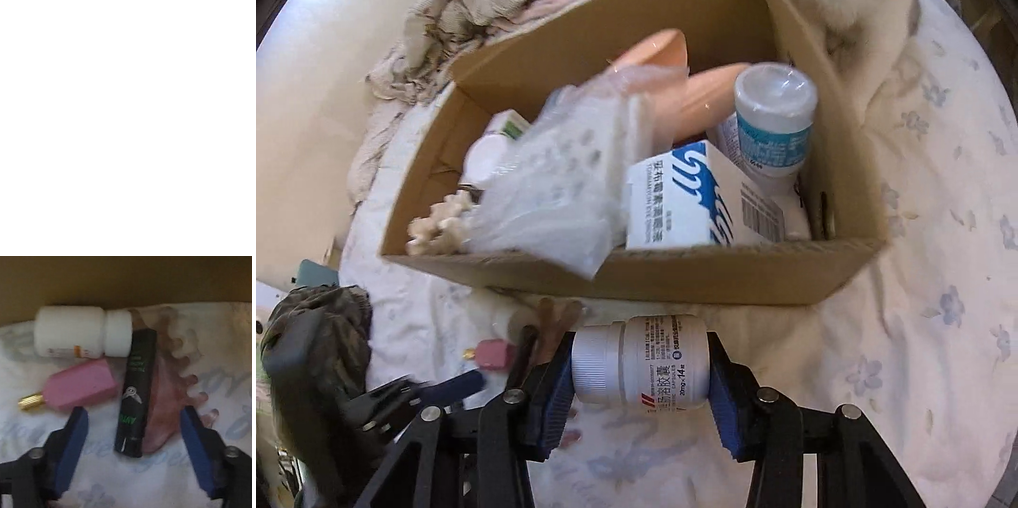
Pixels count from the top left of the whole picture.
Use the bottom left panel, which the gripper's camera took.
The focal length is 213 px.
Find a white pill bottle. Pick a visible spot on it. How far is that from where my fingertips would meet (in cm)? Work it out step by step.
Where the fingertips would meet: pixel (134, 410), depth ≈ 13.1 cm
White pill bottle: pixel (81, 337), depth ≈ 11.9 cm
Ahead = object depth - fingertip depth = 11.9 - 13.1 = -1.2 cm
Right of the fingertips ≈ -3.0 cm
Down from the fingertips ≈ -4.5 cm
Total distance = √(ahead² + right² + down²) = √((-1.2)² + (-3.0)² + (-4.5)²) = 5.5 cm
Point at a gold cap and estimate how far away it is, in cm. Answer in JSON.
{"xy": [31, 401], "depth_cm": 11.8}
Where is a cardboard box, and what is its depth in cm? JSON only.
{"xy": [119, 260], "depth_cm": 9.8}
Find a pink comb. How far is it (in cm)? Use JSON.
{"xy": [167, 388], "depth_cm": 13.8}
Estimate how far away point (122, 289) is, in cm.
12.5
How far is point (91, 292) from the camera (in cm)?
12.2
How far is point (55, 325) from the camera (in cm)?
11.4
